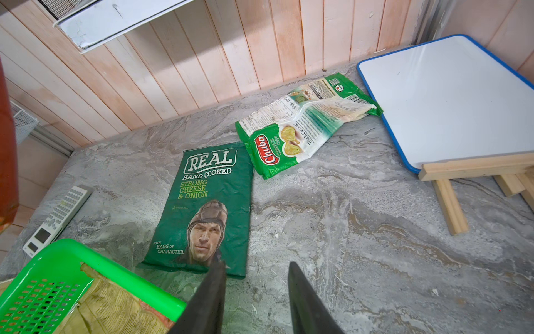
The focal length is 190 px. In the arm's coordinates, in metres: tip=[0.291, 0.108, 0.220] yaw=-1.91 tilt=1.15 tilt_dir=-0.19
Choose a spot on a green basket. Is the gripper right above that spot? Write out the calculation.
Green basket: at (47, 288)
Going straight down, the gripper lands at: (306, 301)
Offset right in the picture ≈ -0.427 m
Offset up in the picture ≈ 0.018 m
Picture right, in the arm's axes = (cos(yaw), sin(yaw)) = (cos(-1.91), sin(-1.91)) = (-0.333, -0.943)
Picture up, in the arm's axes = (-sin(yaw), cos(yaw)) = (0.943, -0.333)
Move = offset right · picture right + offset up · picture up = -0.427 · (-0.333, -0.943) + 0.018 · (0.943, -0.333) = (0.159, 0.397) m
New position = tip + move = (0.291, 0.108) + (0.159, 0.397) = (0.450, 0.505) m
Distance to move = √(0.159² + 0.397²) = 0.428 m
Lined up (within 0.02 m)? 0.428 ≥ 0.02, so no
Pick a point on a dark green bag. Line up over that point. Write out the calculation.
Dark green bag: at (201, 234)
Going straight down, the gripper lands at: (306, 301)
Offset right in the picture ≈ -0.168 m
Offset up in the picture ≈ 0.092 m
Picture right, in the arm's axes = (cos(yaw), sin(yaw)) = (cos(-1.91), sin(-1.91)) = (-0.333, -0.943)
Picture up, in the arm's axes = (-sin(yaw), cos(yaw)) = (0.943, -0.333)
Move = offset right · picture right + offset up · picture up = -0.168 · (-0.333, -0.943) + 0.092 · (0.943, -0.333) = (0.143, 0.128) m
New position = tip + move = (0.291, 0.108) + (0.143, 0.128) = (0.434, 0.236) m
Distance to move = √(0.143² + 0.128²) = 0.192 m
Already lined up (within 0.02 m)? 0.192 ≥ 0.02, so no
